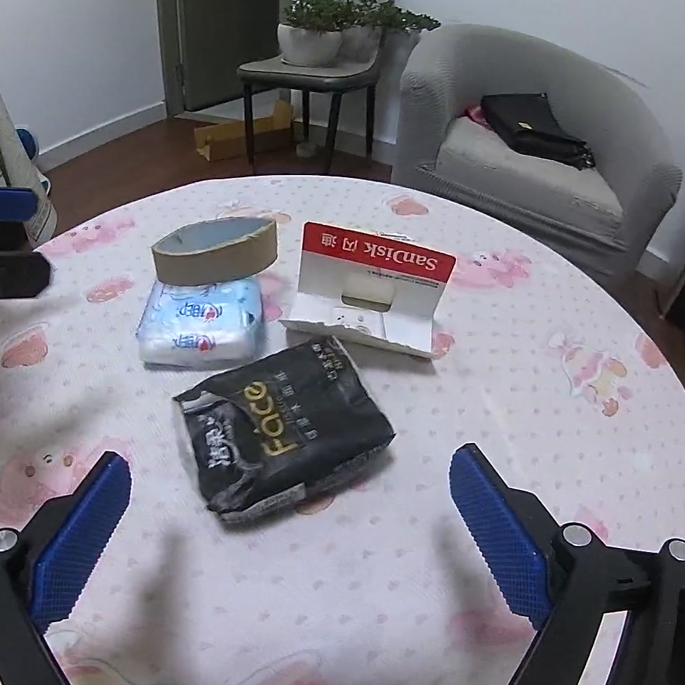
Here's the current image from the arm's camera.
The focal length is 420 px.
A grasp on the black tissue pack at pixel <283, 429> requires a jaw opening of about 2.8 inches.
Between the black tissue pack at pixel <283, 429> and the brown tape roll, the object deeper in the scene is the brown tape roll.
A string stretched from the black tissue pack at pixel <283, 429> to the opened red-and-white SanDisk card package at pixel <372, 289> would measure 3.9 inches.
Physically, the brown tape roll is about 2.5 inches in length.
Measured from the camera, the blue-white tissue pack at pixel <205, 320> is 7.5 inches away.
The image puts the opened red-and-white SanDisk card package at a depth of 8.4 inches.
